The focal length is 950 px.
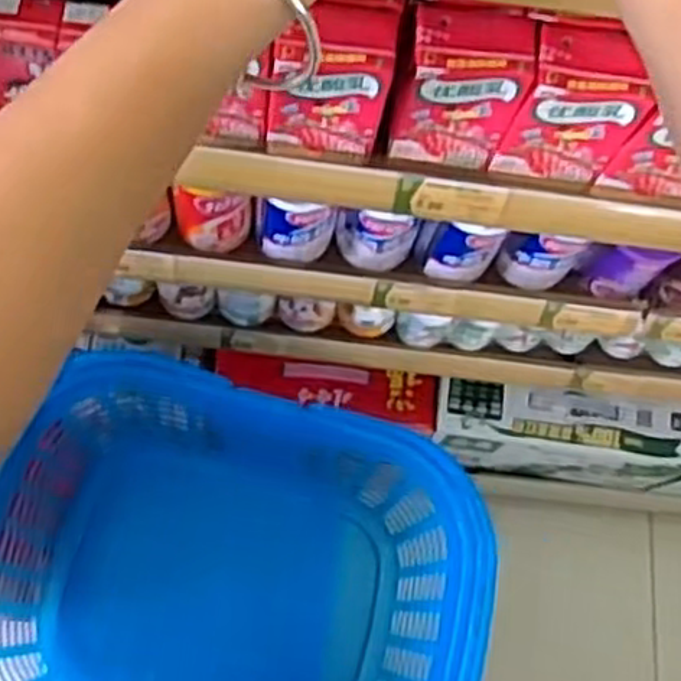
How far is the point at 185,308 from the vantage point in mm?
936

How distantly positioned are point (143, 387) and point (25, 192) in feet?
1.834

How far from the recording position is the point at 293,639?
99.6 centimetres

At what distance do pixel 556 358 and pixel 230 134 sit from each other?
20.71 inches

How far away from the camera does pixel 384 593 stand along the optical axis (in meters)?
0.988

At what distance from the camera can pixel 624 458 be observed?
48.94 inches

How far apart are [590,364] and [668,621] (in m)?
0.671

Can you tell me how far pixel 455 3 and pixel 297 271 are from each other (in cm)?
34.5

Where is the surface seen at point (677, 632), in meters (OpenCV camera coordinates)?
(0.498, 0.429, 1.480)

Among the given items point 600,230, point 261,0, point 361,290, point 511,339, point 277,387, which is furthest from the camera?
point 277,387

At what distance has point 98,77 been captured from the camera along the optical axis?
292 millimetres

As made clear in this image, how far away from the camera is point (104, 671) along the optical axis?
0.966m

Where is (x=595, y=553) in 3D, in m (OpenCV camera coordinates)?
(0.400, 0.332, 1.558)

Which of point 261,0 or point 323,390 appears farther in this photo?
point 323,390

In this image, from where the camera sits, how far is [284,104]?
1.794ft

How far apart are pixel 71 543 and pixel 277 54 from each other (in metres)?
0.648

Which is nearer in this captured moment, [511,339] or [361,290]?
[361,290]

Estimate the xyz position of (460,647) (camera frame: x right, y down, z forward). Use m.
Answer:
(0.091, 0.232, 0.756)

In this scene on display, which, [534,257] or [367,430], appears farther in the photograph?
[367,430]

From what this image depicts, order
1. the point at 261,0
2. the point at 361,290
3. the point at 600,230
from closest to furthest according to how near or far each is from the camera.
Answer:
the point at 261,0, the point at 600,230, the point at 361,290

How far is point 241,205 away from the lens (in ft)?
2.361

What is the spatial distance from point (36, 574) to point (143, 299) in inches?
11.72

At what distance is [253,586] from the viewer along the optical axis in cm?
101.1
